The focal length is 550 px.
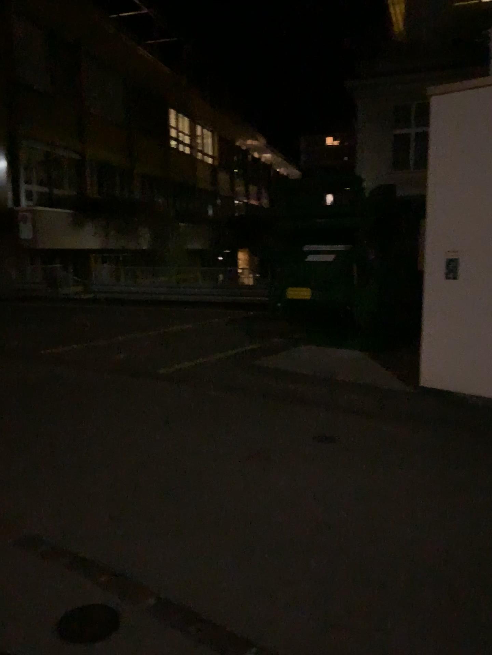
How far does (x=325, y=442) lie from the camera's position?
4758 mm

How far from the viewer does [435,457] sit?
445 centimetres

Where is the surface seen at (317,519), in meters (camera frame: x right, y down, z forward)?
(0.45, 1.22, 3.36)

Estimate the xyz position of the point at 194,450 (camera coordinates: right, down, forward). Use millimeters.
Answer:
(-413, 1072, 4500)

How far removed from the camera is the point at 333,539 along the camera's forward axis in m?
3.11

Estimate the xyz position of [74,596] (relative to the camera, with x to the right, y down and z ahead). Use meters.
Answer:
(-0.79, 1.28, 2.54)

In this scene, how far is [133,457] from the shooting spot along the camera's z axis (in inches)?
169

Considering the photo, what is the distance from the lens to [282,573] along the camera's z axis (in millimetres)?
2771

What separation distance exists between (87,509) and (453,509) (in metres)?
2.34

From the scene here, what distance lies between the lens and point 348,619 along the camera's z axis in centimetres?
244

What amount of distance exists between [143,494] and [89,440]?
122 centimetres

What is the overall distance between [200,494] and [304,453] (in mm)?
1144

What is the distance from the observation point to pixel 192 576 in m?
2.73

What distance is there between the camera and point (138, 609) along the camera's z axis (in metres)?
2.46

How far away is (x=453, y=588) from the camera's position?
2.69m
